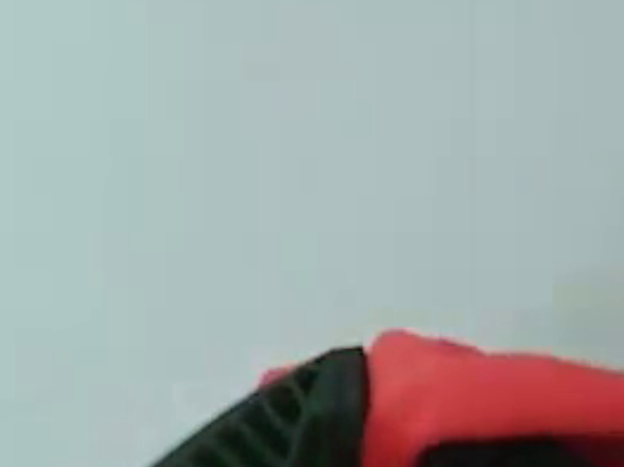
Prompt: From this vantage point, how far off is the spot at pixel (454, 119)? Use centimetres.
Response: 56.5 cm, roughly.

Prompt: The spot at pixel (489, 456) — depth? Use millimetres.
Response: 117 mm from the camera.

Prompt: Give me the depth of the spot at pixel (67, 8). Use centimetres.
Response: It's roughly 52.6 cm from the lens.

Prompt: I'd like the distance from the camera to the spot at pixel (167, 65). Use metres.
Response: That's 0.540 m.

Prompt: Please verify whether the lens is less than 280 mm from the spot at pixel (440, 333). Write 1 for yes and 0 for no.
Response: 0

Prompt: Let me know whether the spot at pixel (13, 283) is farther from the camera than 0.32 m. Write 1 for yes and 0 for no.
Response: 1

